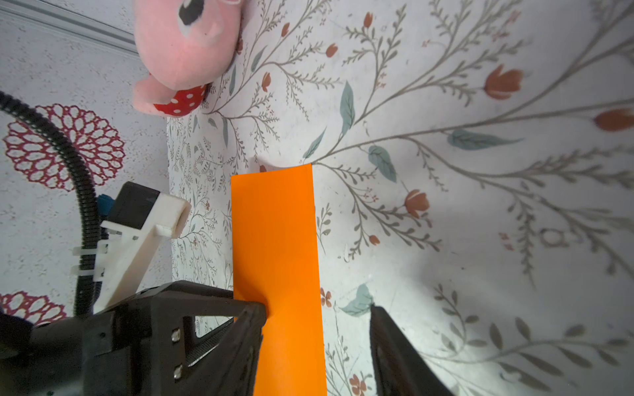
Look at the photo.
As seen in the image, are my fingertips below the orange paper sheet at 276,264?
yes
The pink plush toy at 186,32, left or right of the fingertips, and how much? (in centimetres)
10.4 centimetres left
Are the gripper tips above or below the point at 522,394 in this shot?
above
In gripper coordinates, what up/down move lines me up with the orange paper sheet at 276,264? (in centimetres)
4.2 centimetres down
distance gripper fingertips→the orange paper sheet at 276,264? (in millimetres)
91 millimetres
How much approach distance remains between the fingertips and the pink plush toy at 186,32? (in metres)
0.159 metres
